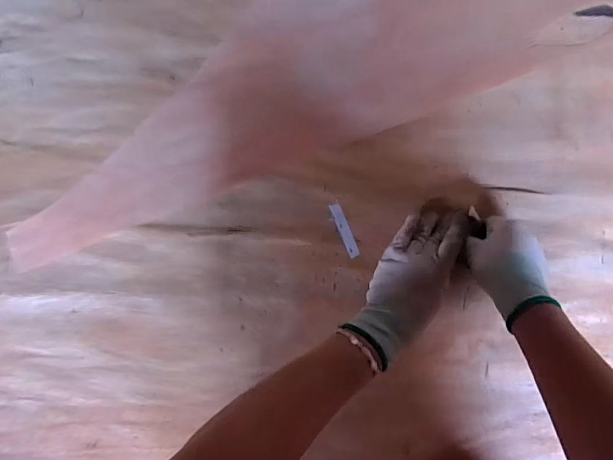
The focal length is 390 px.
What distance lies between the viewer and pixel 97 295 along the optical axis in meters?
0.524

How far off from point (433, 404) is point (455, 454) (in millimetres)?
65

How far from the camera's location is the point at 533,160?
467 millimetres

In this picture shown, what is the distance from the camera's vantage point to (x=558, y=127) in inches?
18.52

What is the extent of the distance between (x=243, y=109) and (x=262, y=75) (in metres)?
0.057

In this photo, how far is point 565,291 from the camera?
1.448ft

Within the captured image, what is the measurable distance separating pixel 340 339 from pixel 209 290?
194mm

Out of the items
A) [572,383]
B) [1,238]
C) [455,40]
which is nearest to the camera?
[572,383]

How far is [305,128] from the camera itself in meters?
0.521

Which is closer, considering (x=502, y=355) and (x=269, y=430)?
(x=269, y=430)

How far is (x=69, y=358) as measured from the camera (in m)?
0.527

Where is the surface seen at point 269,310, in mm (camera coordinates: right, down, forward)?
(-44, 99, 485)

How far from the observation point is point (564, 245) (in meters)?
0.447

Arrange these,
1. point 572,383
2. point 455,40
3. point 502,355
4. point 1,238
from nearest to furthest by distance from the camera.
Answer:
1. point 572,383
2. point 502,355
3. point 455,40
4. point 1,238

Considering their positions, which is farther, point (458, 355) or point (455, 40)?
point (455, 40)

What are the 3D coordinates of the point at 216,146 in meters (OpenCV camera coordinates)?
(-0.116, -0.110, 0.526)

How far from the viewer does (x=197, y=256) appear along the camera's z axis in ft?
1.665

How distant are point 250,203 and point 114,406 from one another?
301 mm

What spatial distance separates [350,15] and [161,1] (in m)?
0.271

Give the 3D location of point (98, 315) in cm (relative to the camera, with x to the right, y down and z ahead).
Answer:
(-26.3, 10.9, 52.6)

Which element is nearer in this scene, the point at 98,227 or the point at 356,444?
the point at 356,444

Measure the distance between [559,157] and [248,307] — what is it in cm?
43.1

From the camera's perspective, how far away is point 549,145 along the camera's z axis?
0.468 meters
